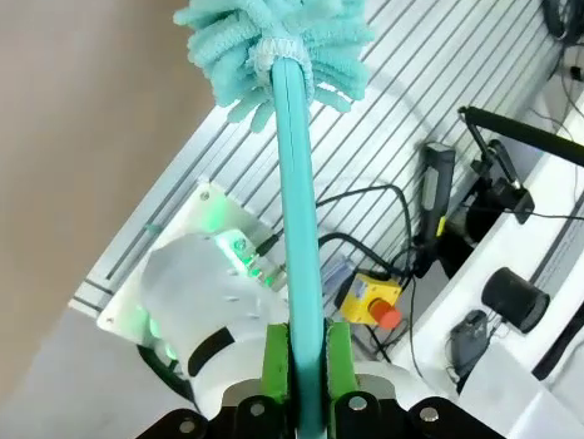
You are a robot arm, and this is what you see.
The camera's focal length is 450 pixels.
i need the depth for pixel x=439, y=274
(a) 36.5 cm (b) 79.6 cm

b

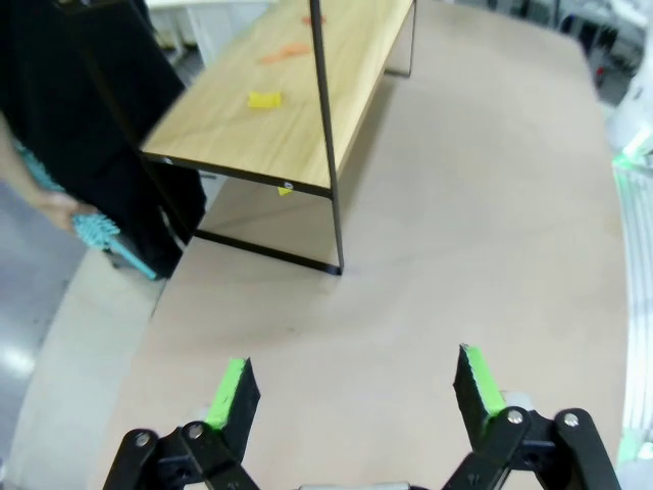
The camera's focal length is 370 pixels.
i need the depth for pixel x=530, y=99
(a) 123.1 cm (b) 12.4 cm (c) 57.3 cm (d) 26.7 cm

c

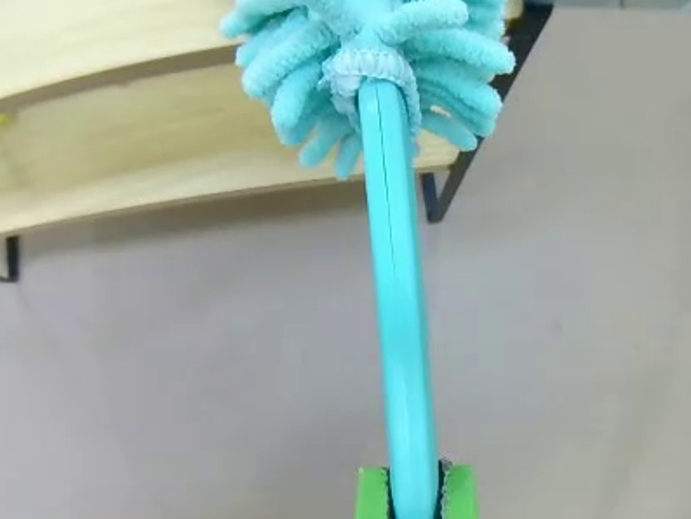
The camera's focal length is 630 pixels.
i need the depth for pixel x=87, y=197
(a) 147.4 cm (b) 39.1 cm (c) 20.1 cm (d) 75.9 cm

b

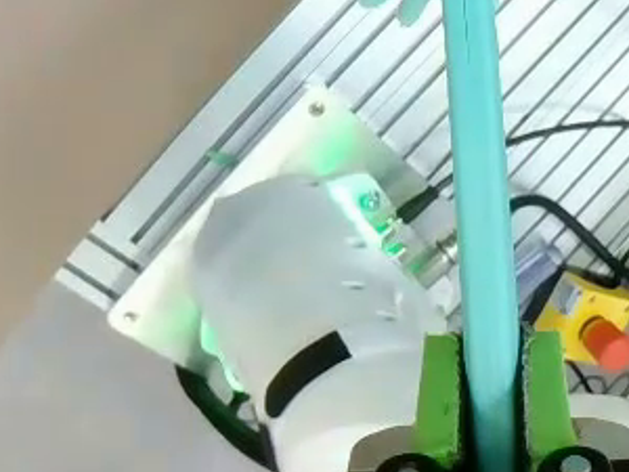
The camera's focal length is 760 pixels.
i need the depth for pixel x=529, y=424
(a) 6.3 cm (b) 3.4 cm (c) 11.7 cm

c

